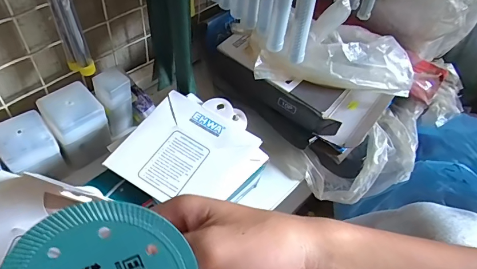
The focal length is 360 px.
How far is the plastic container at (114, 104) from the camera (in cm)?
49.7
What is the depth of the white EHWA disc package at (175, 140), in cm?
42.7
